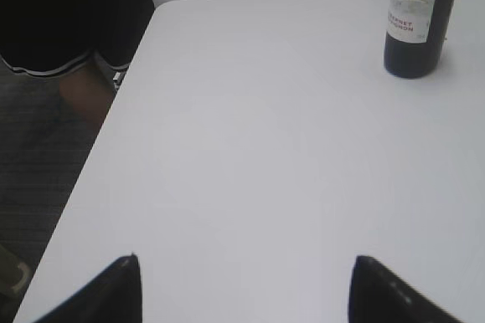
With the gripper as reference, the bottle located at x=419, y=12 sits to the right.
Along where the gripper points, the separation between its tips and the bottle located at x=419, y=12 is 28.3cm.
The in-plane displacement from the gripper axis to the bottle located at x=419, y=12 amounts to 15.3cm right and 8.2cm up.
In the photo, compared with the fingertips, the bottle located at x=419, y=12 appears higher.
